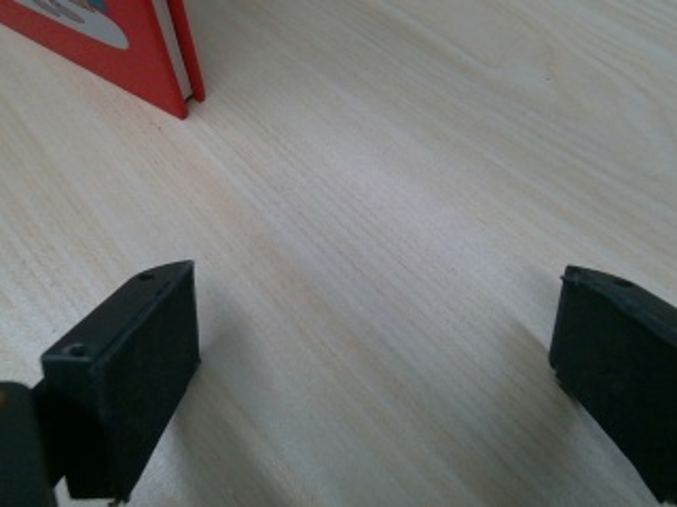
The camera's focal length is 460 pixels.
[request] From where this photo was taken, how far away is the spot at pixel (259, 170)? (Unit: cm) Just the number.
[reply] 12.7
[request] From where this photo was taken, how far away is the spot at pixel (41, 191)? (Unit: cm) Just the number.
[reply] 12.3
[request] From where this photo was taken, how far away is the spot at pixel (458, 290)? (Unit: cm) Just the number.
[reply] 11.1
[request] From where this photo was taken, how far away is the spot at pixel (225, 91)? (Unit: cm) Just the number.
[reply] 14.2
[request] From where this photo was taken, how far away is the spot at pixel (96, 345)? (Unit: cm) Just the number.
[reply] 5.7
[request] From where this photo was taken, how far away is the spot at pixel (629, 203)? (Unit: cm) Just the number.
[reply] 12.3
